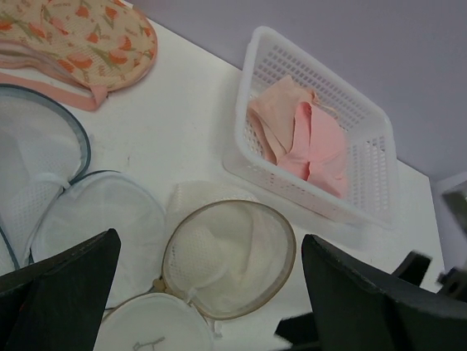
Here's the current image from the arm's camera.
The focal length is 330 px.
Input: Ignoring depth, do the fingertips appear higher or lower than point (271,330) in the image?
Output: Higher.
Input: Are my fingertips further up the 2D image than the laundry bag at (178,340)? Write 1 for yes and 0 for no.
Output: 1.
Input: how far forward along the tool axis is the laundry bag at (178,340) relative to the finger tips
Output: About 41 millimeters.
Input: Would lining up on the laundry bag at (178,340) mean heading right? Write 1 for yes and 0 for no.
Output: 0
